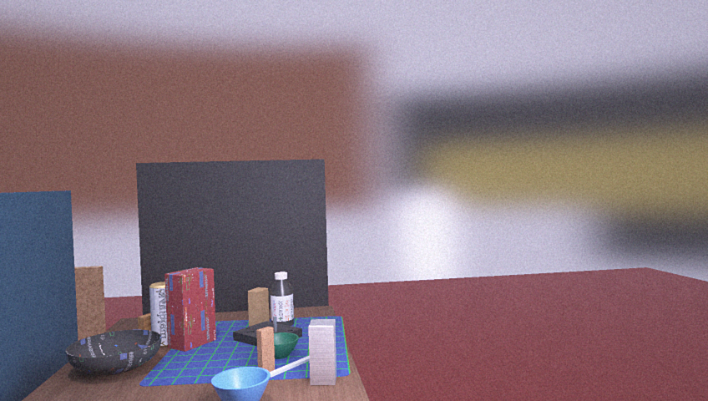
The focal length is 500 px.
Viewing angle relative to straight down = 88 degrees
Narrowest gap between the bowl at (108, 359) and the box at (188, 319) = 4.6 cm
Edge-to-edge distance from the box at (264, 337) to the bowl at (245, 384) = 8.1 cm
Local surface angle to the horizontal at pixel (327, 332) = 90 degrees
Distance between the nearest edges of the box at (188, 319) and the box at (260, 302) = 11.2 cm
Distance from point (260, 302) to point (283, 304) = 5.9 cm
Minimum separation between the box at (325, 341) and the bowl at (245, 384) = 8.1 cm
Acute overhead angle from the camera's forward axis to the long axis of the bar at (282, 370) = 38 degrees
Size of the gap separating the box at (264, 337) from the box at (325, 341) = 7.7 cm
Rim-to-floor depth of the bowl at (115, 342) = 4.9 cm
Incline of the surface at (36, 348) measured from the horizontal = 90 degrees
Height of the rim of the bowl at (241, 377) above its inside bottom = 4.7 cm
